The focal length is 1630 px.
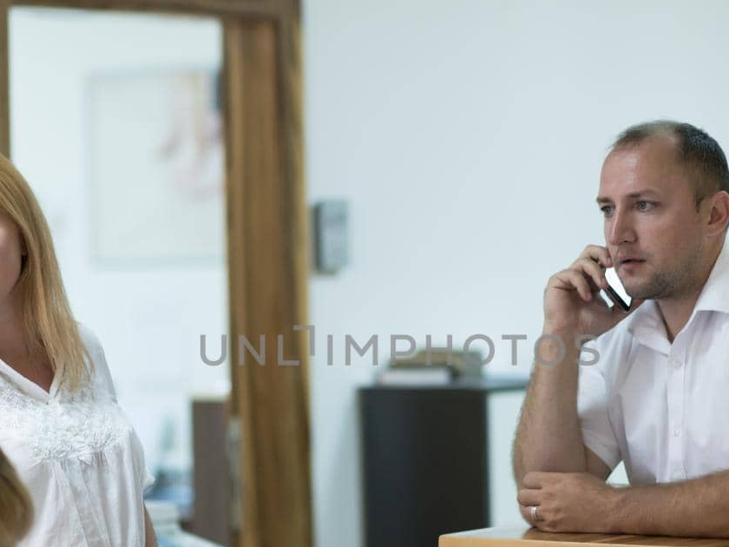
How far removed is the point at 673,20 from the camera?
571cm

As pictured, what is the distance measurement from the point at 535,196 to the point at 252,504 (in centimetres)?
140

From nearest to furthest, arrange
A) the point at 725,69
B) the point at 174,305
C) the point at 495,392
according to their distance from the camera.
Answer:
the point at 495,392
the point at 725,69
the point at 174,305

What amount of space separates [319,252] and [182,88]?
2.92 meters

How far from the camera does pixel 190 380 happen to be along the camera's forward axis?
7.38 meters

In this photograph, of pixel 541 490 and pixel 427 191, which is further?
pixel 427 191

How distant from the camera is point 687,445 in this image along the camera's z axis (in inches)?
107

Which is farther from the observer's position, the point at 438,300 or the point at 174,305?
the point at 174,305

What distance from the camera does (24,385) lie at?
90.6 inches

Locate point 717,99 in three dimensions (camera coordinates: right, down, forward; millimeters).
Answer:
(1259, -620, 5841)

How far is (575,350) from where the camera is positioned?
9.36 feet

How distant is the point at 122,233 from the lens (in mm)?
7550

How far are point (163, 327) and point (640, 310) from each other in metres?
4.84

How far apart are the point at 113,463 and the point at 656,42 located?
148 inches

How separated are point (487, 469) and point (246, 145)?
1155mm

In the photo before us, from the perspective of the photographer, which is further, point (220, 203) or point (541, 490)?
point (220, 203)

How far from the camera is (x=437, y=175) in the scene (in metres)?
5.07

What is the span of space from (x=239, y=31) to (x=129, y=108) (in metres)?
2.91

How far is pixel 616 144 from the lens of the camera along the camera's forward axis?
9.41 feet

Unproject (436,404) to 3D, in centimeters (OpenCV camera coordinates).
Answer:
(21, 37, 466)

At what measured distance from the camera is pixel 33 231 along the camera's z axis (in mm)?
2406

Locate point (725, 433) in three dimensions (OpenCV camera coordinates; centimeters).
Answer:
(60, 26, 268)

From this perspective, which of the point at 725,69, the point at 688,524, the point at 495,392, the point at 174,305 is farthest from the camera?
the point at 174,305
